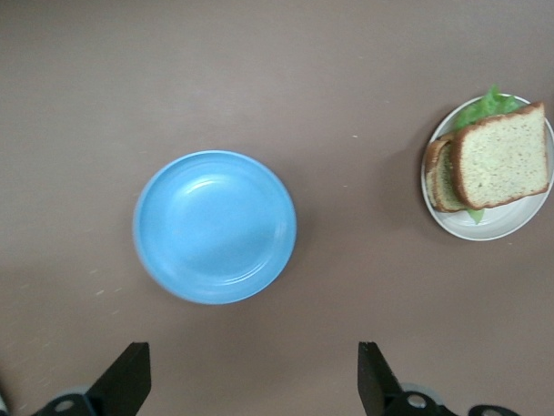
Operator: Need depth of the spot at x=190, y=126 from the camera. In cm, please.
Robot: Approximately 44 cm.
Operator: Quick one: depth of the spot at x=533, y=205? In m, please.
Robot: That's 0.50 m.
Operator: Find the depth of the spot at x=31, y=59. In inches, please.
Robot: It's 16 in away.
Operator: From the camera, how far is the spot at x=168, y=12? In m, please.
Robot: Approximately 0.41 m.
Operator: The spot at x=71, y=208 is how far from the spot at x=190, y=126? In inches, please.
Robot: Around 7 in.
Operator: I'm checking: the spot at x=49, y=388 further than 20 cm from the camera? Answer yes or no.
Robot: yes
